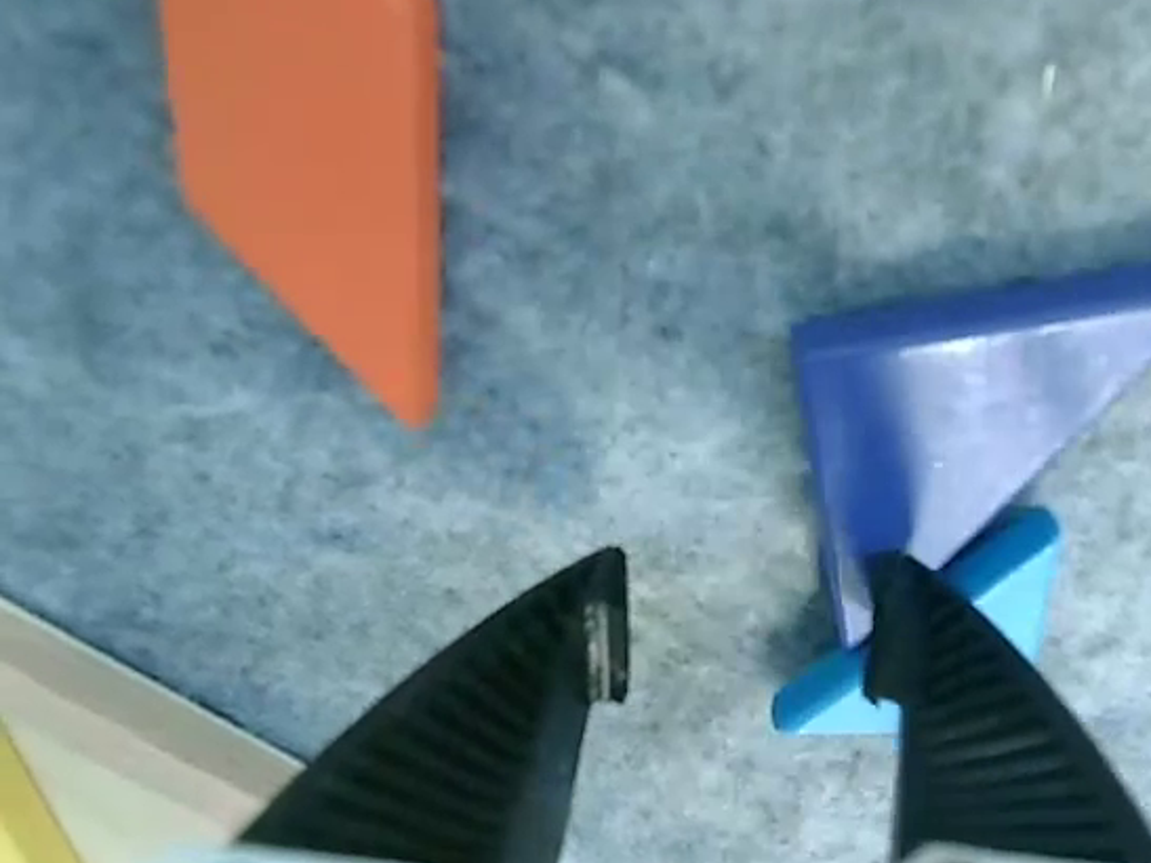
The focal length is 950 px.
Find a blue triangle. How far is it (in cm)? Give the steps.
Position in the image: (937, 400)
Opposite edges: (886, 305), (1041, 468)
Size in the image = √((1041 - 886)² + (468 - 305)²) = 225 px
Physical size ≈ 2.8 cm
Distance = focal length × physical size / size in the image = 950 × 2.8 / 225 = 11.8 cm
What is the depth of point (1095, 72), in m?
0.10
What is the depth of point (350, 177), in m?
0.10
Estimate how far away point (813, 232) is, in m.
0.11
